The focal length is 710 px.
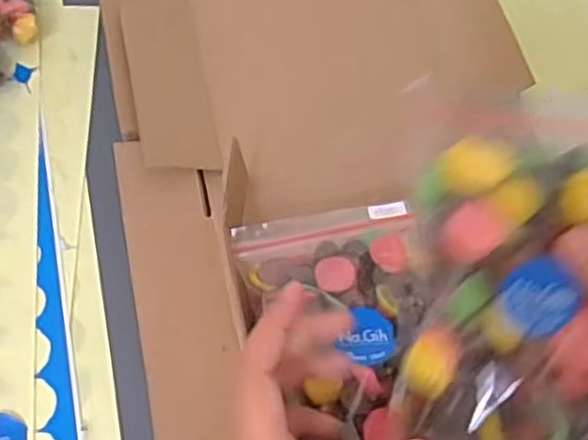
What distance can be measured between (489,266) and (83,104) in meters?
0.321

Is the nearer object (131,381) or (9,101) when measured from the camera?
(131,381)

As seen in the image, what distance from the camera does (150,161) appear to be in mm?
421

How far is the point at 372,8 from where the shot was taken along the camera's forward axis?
0.493 m

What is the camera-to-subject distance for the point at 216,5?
496 millimetres

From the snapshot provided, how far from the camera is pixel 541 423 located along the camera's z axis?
267mm

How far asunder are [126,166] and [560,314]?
264 mm

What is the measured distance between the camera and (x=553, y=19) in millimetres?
511

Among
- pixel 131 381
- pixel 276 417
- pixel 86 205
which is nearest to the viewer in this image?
pixel 276 417

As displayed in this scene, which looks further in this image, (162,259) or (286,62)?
(286,62)

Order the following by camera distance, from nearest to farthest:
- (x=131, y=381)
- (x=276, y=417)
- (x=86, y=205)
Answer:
(x=276, y=417), (x=131, y=381), (x=86, y=205)

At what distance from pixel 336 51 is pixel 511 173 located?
0.828 feet

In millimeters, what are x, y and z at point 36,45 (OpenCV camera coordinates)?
(-179, -122, 500)

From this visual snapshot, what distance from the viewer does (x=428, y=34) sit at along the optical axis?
475 mm

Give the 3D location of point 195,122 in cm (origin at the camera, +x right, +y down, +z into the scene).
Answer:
(-6.1, -6.1, 44.4)

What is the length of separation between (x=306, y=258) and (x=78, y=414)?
15.4cm

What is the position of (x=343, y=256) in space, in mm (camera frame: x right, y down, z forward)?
(26, 19, 363)

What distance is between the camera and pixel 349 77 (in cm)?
47.3

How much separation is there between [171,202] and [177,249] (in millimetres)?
30

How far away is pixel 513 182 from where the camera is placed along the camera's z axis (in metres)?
0.256

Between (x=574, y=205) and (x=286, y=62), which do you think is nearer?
(x=574, y=205)

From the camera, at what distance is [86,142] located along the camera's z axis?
0.468 metres

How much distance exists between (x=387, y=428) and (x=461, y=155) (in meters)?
0.131
